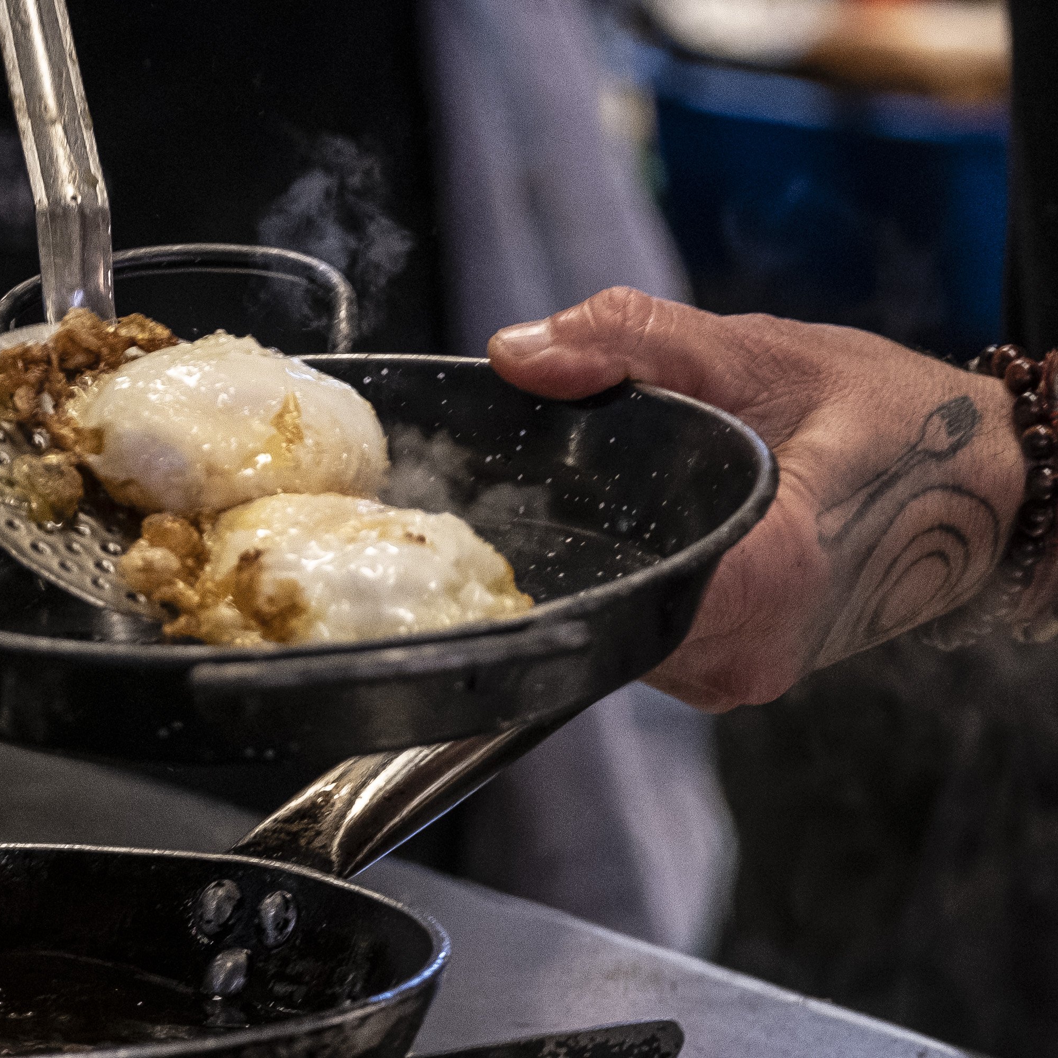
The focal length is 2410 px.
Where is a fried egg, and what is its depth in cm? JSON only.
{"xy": [322, 573], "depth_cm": 61.0}
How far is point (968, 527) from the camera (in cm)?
86.2
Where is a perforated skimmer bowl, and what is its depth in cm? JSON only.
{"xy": [6, 508], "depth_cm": 65.4}
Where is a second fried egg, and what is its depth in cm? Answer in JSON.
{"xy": [227, 430], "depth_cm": 66.4}
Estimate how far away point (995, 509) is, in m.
0.860
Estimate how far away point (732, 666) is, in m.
0.834
